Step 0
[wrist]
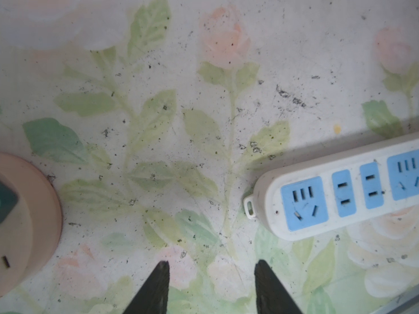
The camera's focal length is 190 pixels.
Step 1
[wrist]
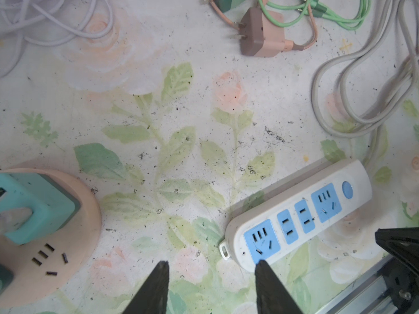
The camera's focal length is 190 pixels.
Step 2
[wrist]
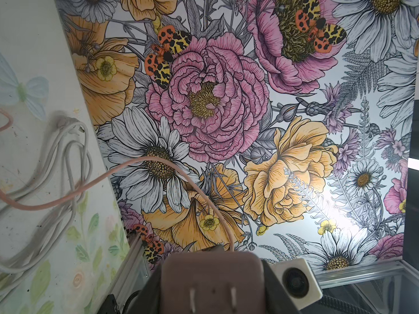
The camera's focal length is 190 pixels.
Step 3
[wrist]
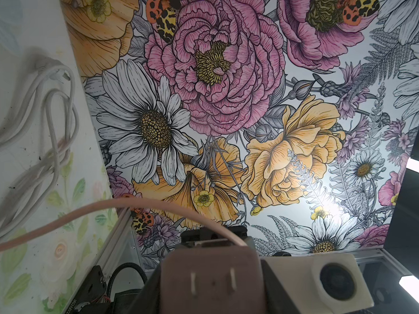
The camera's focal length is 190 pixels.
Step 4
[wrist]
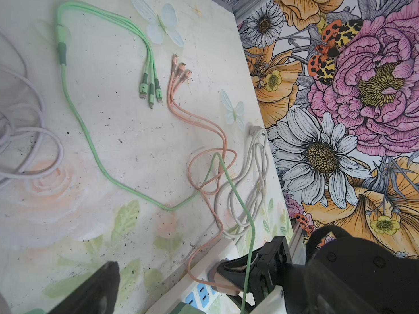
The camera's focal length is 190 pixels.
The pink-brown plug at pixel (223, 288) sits 8.6 inches from the gripper's fingertips.
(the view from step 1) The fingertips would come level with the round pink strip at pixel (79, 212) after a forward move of 2.6 inches.
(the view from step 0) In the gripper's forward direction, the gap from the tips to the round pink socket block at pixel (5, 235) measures 1.2 inches.
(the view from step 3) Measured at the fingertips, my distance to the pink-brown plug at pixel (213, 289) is 0.9 inches.
